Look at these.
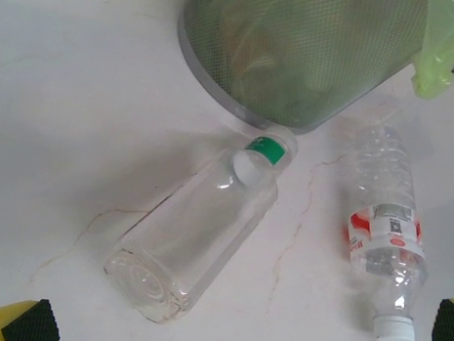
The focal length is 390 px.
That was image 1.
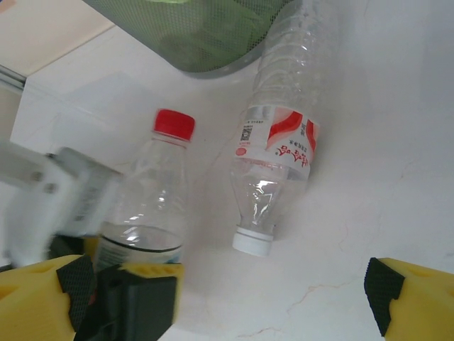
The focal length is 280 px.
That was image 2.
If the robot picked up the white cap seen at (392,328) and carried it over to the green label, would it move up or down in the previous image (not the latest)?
up
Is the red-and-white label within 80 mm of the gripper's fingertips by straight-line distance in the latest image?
no
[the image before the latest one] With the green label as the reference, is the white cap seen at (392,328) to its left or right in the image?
right
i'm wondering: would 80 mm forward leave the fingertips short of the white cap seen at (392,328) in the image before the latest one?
yes
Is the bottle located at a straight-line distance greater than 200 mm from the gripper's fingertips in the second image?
no
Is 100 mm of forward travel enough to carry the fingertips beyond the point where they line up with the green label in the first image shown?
no
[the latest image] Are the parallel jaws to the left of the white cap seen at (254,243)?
yes
